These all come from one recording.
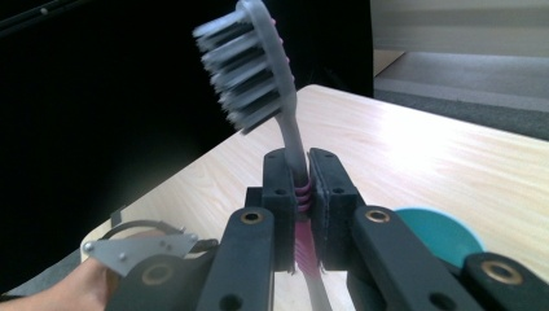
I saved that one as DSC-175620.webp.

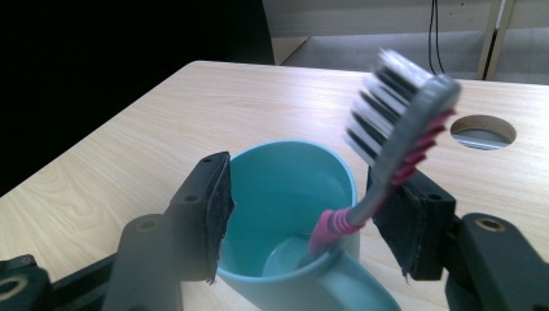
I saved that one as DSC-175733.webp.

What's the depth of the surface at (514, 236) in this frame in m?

0.061

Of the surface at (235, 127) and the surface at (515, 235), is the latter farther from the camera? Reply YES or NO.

NO

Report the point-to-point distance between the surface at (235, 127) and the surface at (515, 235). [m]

0.346

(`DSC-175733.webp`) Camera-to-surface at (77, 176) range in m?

0.414

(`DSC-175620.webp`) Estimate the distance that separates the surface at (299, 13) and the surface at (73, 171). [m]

1.199

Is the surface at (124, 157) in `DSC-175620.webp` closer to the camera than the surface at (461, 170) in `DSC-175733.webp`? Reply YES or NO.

NO

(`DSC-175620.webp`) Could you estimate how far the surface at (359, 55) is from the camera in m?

1.379

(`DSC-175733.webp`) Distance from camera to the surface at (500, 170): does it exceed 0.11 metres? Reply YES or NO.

YES

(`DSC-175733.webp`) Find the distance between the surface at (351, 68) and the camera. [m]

1.703

